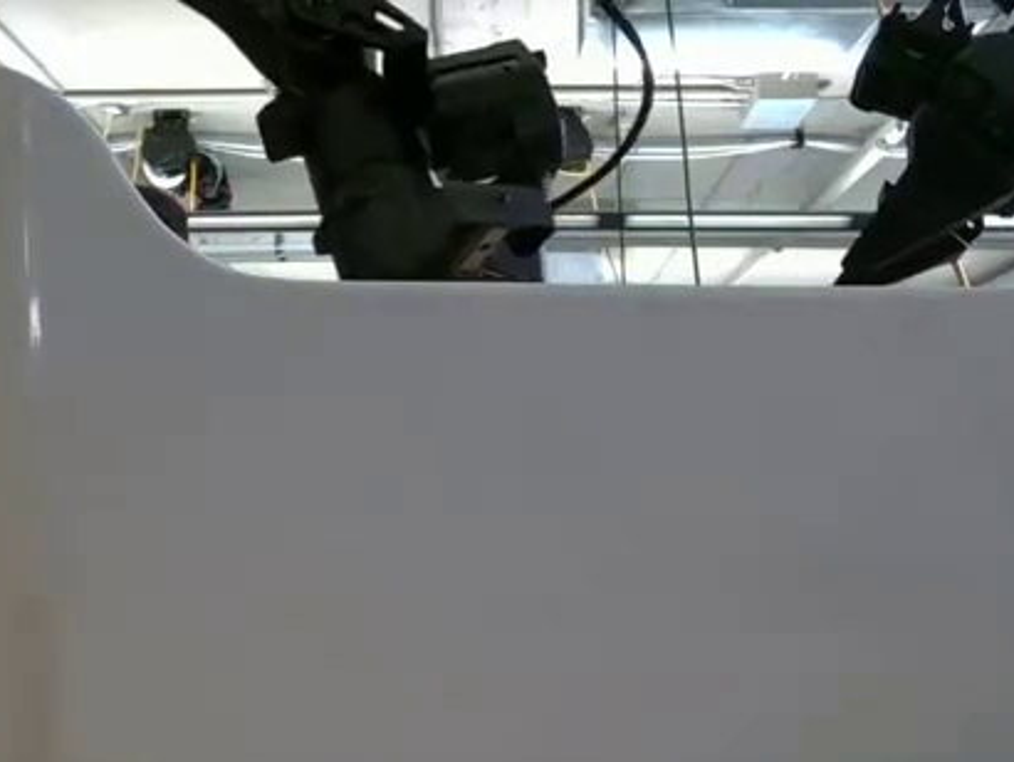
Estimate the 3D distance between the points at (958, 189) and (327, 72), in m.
0.318
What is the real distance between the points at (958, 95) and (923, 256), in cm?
8.6
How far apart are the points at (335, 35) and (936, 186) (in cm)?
30.6
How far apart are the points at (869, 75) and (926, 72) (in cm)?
3.1
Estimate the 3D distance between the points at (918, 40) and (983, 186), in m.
0.084
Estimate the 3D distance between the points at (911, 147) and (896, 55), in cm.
6.2
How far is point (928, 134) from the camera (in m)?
0.384
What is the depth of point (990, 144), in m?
0.366
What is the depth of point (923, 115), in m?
0.376
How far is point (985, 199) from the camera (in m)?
0.375
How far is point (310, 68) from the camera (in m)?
0.418
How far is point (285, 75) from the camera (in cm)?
44.3
